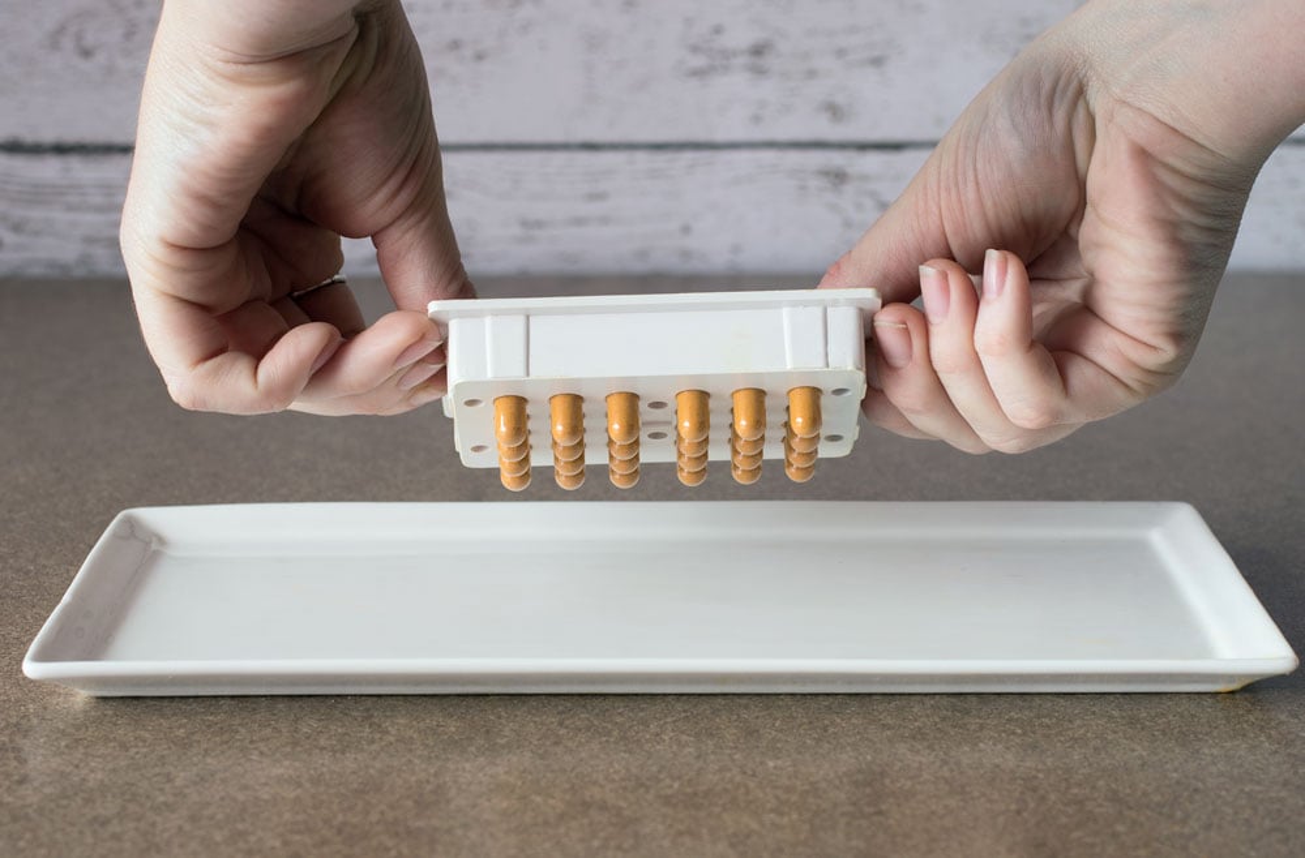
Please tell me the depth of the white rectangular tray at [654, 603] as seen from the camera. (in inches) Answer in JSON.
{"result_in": 19.1}
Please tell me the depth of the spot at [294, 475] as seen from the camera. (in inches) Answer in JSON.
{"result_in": 23.0}
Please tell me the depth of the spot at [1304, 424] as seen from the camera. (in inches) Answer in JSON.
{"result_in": 24.4}
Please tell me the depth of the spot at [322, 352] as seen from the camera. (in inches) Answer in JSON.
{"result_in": 18.5}
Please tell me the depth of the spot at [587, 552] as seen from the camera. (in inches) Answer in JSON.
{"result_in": 20.0}
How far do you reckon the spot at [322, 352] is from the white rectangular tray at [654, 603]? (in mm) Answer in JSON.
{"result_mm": 98}
